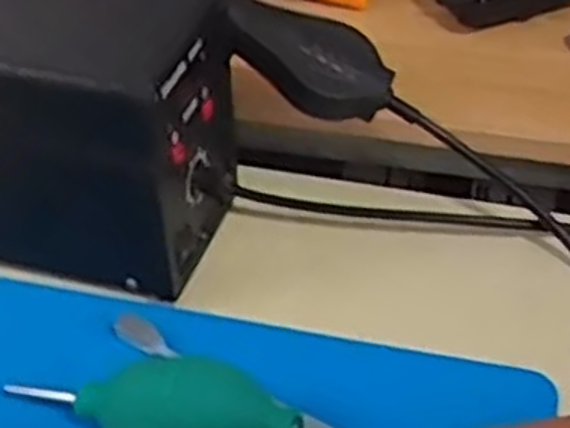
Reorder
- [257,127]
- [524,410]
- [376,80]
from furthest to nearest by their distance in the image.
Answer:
[257,127]
[376,80]
[524,410]

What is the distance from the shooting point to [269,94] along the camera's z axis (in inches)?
22.27

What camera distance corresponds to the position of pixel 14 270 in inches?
21.46

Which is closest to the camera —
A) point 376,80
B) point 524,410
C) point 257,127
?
point 524,410

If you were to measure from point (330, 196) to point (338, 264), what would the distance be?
1.59 inches

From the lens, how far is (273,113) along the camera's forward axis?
0.583m

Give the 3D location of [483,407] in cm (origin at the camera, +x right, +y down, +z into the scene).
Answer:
(10.0, 9.8, 49.3)

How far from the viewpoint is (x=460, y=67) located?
2.031 feet

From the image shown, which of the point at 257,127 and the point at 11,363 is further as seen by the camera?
the point at 257,127

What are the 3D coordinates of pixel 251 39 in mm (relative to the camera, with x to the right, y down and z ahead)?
(-18, -93, 532)

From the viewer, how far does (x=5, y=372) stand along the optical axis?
48.6 centimetres

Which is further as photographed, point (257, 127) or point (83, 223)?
point (257, 127)

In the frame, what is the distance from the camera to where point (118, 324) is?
20.06 inches

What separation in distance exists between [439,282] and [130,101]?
0.217 m

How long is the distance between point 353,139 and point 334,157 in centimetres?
2.2

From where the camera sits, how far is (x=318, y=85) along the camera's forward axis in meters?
0.531

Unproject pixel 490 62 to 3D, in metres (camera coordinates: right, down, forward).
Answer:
(0.132, -0.097, 0.627)

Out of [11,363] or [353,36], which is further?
[353,36]

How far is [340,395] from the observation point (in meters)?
0.513

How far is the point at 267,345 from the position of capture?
51.4 centimetres

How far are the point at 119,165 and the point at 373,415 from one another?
182mm

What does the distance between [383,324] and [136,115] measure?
0.210 meters

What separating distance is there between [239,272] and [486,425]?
17.2cm
